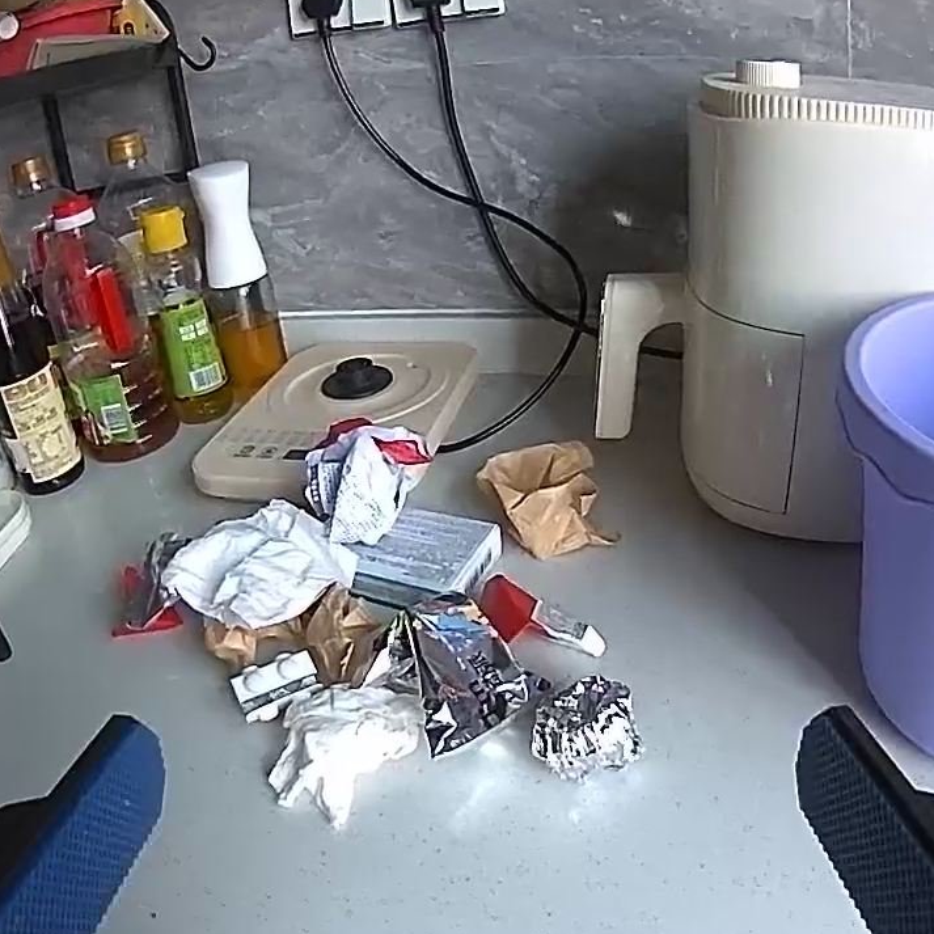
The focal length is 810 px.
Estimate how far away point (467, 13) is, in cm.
53.6
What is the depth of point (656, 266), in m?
0.622
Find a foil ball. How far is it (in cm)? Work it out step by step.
Position in the image: (583, 727)
Endpoints: (531, 740), (633, 716)
Span in pixels = √((633 − 531)² + (740 − 716)²) = 105 px
True span ≈ 4.5 cm
Depth = focal length × true span ÷ span in pixels = 810 × 4.5 ÷ 105 = 34.7 cm
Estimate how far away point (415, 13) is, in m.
0.544
